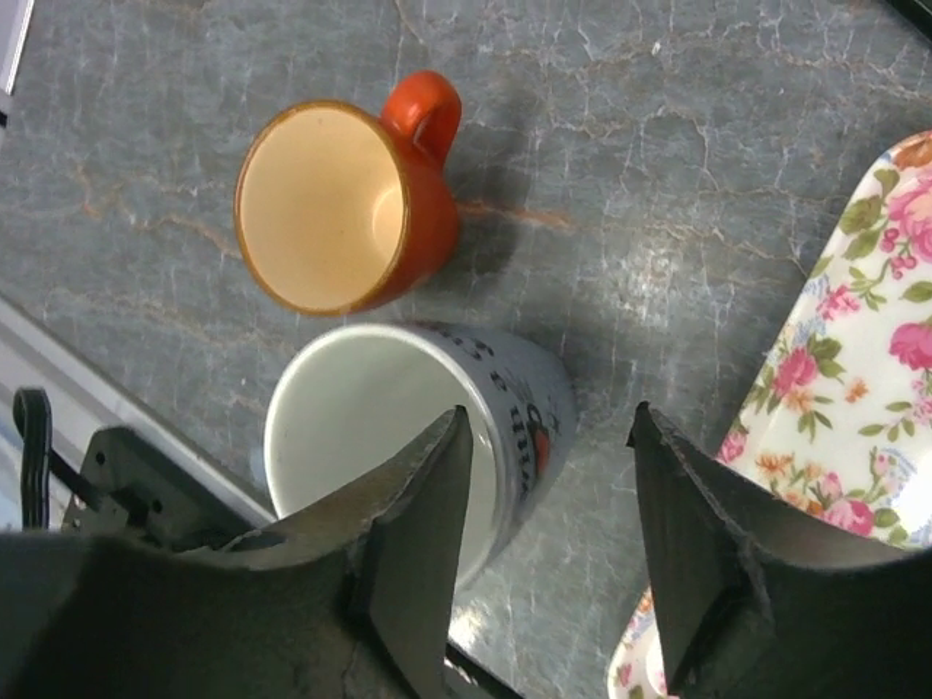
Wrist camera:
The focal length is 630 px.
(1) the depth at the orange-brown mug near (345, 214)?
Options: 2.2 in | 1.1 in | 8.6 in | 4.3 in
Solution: 8.6 in
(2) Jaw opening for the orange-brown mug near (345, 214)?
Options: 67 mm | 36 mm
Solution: 67 mm
